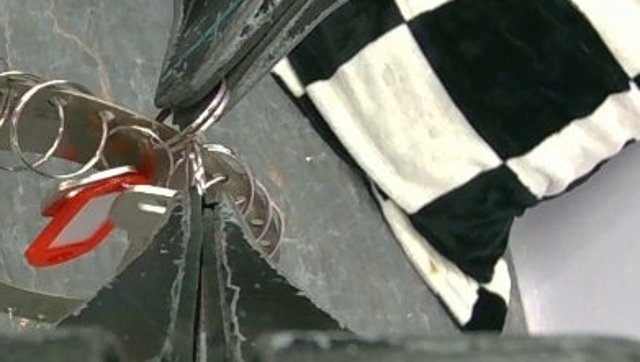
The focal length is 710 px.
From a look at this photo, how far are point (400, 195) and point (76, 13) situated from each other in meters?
0.359

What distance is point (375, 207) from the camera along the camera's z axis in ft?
2.445

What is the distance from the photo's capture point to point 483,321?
78.0cm

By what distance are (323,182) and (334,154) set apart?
0.044 meters

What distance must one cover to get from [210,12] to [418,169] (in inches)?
21.82

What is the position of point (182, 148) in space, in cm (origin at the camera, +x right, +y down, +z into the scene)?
(-3.2, -0.8, 16.1)

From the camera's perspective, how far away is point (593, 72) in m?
0.662

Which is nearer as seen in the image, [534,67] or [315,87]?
[534,67]

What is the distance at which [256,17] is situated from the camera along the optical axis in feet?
0.529

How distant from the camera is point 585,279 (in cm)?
85.8

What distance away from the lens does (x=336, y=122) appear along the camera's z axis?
715 mm

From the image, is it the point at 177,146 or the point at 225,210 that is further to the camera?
the point at 177,146

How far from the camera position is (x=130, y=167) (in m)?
0.162

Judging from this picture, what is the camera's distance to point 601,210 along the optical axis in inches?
34.21

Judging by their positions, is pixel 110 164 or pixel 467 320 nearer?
pixel 110 164

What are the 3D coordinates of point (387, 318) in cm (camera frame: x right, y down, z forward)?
(5.9, 12.7, 68.9)

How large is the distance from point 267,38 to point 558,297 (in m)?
0.780
